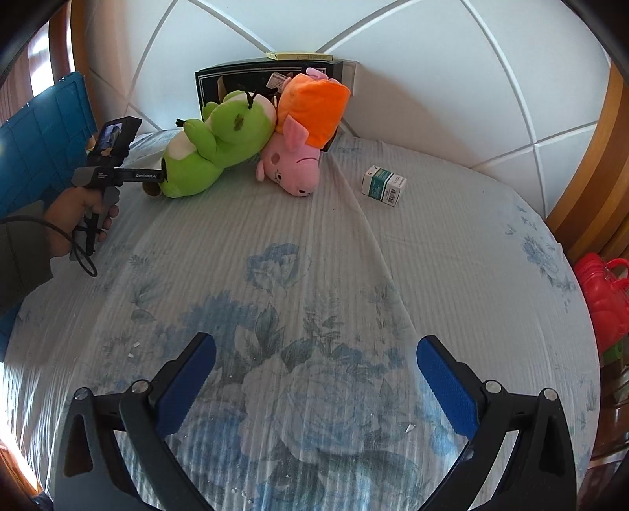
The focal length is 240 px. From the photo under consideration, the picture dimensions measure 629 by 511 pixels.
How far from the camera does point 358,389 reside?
198 mm

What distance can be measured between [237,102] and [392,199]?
25.8 centimetres

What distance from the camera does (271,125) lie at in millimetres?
298

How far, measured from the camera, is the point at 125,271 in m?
0.260

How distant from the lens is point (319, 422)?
17.9 cm

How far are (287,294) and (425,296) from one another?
15.7 centimetres

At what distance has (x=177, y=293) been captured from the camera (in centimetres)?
24.8

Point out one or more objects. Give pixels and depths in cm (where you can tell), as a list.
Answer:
- blue crate (39, 141)
- bed (334, 255): 28.7 cm
- small carton (383, 184): 33.0 cm

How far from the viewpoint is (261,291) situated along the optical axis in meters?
0.255

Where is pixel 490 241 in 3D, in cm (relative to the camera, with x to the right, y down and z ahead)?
(28.7, -4.0, 31.8)

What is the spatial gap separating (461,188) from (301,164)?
0.326 metres

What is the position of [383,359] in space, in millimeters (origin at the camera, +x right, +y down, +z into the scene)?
(67, 90, 215)

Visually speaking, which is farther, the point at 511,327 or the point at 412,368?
the point at 511,327

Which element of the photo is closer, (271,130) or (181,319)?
(181,319)

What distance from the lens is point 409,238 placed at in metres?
0.309

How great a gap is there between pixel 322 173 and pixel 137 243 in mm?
320

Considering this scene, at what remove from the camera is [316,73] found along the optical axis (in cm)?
26.4

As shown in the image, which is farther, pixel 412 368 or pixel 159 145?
pixel 159 145
